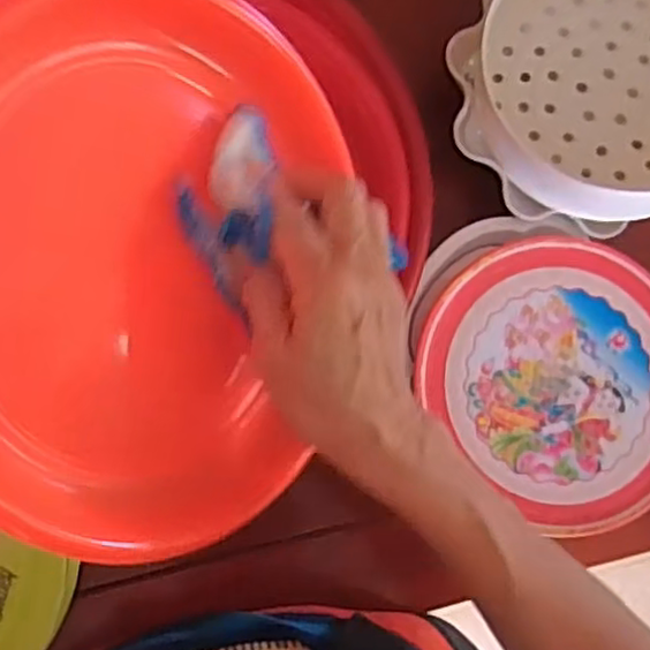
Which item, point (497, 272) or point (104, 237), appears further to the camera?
point (497, 272)

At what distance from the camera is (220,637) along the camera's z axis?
0.382m

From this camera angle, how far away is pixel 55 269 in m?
0.302

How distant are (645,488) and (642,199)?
16.8 cm

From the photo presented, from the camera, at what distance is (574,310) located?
477 millimetres

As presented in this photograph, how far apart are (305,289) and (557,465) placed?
221 millimetres

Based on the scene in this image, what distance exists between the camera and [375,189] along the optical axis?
1.537 feet

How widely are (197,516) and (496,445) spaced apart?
0.196m

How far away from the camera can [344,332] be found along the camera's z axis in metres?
0.321

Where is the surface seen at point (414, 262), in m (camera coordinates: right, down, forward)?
(0.053, -0.037, 0.467)

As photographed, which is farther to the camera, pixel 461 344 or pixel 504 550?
pixel 461 344

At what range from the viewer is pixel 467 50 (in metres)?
0.483

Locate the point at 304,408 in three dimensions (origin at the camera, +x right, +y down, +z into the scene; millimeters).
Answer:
(-9, 36, 327)

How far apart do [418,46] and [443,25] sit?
0.025 meters

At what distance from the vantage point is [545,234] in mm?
483

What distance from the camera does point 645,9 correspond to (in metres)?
0.508

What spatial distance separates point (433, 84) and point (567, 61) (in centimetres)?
8.8

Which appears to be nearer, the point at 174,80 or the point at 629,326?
the point at 174,80

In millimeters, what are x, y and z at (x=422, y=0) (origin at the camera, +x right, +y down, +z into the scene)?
(63, -213, 527)

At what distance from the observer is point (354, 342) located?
322mm

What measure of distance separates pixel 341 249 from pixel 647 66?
0.931 feet
